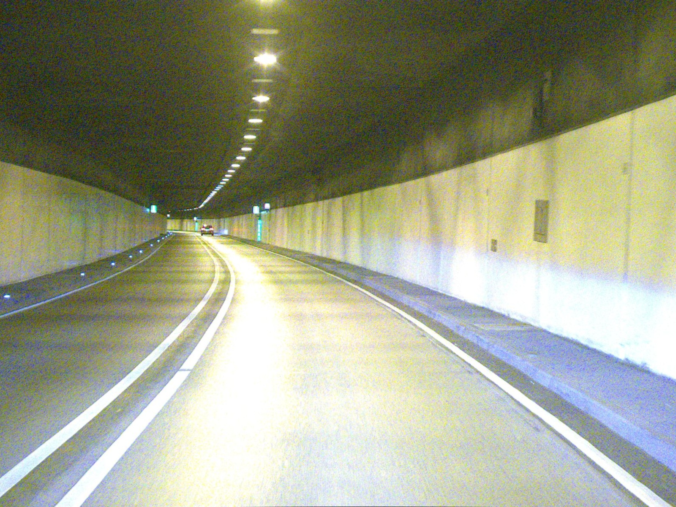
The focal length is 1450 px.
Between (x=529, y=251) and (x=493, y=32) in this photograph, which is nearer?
(x=529, y=251)

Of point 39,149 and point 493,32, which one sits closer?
point 493,32

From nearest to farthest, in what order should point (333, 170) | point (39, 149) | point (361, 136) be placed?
point (39, 149), point (361, 136), point (333, 170)

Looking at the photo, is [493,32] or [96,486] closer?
[96,486]

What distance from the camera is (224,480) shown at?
8673mm

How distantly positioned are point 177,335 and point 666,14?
872 cm

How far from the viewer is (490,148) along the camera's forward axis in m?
26.7

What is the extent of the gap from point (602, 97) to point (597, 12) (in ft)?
3.64

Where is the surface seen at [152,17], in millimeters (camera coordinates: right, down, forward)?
(-3016, -3795, 23527)

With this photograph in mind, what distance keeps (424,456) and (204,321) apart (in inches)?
534

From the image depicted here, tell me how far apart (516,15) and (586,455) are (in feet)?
45.7

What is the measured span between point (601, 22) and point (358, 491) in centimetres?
1046

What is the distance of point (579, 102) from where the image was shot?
61.0ft

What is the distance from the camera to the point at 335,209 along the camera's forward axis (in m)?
67.9

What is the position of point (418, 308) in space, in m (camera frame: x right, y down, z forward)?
(1.55, 1.04, 27.83)

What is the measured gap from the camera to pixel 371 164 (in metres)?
53.1

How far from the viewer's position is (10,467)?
892 cm

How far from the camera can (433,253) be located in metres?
34.7

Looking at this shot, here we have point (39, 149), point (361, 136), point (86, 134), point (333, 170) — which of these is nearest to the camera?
point (39, 149)

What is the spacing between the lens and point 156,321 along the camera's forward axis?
74.8ft

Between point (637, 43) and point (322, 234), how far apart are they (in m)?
59.2

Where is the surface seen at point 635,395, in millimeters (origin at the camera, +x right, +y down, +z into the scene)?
(2569, 1219, 12480)

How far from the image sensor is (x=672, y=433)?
33.0 ft
